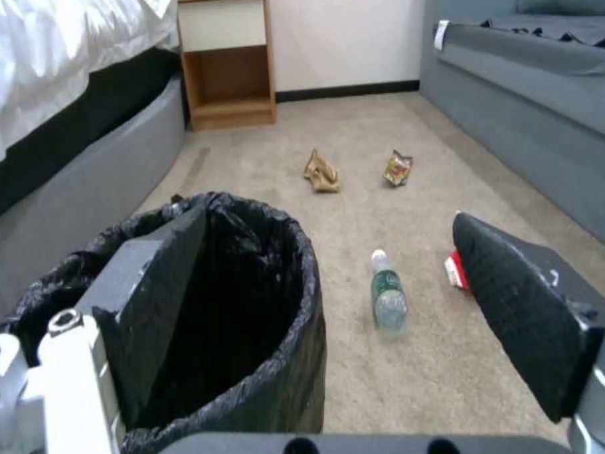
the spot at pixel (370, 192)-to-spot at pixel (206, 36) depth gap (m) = 0.38
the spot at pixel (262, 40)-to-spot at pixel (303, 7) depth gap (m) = 0.25
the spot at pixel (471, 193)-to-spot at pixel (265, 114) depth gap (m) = 0.58
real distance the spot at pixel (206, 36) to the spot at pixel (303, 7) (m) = 0.56
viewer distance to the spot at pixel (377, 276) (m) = 0.64
